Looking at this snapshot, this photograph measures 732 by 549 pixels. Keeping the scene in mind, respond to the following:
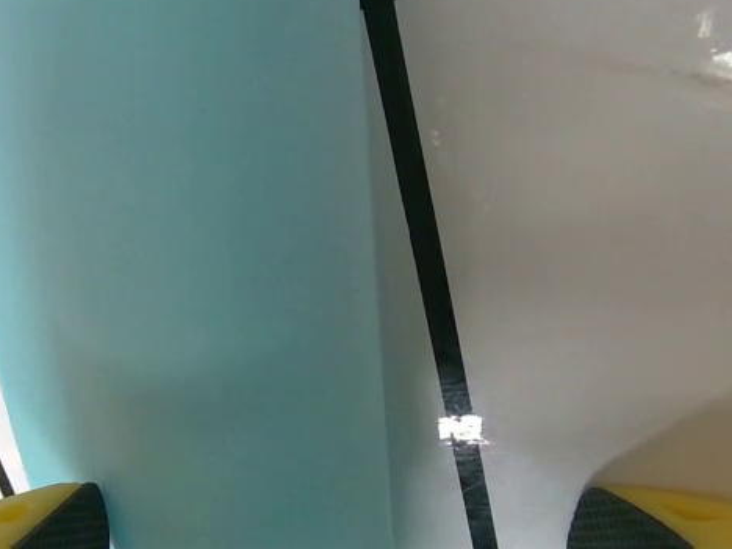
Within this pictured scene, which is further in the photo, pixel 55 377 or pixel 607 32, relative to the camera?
pixel 55 377

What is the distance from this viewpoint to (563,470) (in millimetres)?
87

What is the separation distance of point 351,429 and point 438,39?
57 mm

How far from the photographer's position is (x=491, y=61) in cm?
7.3

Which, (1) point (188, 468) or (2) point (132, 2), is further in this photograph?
(1) point (188, 468)

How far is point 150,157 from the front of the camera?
89 millimetres

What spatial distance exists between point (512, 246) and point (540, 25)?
0.026 metres

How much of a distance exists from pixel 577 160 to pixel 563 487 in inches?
1.81

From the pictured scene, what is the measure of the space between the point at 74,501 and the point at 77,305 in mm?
33

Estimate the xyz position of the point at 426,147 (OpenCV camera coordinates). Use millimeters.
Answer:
(7, -16, 78)

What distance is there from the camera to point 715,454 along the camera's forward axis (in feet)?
0.265

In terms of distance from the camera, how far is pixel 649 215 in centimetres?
7.4

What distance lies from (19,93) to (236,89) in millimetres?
36

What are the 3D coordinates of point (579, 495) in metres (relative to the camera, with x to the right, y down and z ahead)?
(0.030, 0.031, 0.088)

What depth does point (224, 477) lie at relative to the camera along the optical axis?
10.2 cm

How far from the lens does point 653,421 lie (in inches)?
3.22

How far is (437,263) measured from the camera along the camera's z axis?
83 millimetres

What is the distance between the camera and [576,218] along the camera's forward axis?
0.076 meters

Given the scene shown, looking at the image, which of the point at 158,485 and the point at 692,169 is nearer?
the point at 692,169

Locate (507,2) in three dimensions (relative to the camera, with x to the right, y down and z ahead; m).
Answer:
(0.016, -0.031, 0.070)
